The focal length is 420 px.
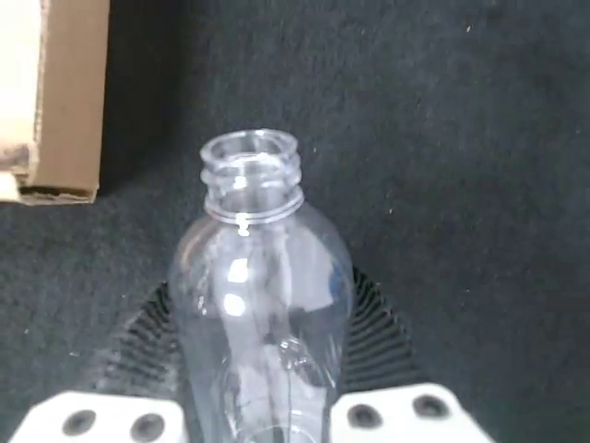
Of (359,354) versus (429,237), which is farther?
(429,237)

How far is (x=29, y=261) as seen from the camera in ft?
0.53

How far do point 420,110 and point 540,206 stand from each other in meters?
0.06

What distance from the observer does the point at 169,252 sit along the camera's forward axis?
164 millimetres

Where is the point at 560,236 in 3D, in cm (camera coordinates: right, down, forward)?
(11.0, 0.8, 17.0)

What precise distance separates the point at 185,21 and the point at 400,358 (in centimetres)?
14.3

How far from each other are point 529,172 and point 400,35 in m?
0.07

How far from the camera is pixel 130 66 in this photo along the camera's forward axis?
0.16m

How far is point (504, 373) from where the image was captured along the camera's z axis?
17.2 cm

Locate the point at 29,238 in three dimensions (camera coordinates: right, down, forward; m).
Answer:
(-0.100, 0.008, 0.162)

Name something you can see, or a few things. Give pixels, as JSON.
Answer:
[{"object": "clear bottle", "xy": [263, 305]}]

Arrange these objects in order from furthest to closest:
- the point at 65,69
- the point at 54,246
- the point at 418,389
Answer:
the point at 54,246 > the point at 65,69 > the point at 418,389

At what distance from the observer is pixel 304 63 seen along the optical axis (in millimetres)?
165

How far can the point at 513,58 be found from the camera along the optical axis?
16.7cm

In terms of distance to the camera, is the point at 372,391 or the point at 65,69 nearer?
the point at 372,391

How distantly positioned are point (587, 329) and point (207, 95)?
0.18m

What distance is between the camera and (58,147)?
0.13m

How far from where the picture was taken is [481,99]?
0.549 ft
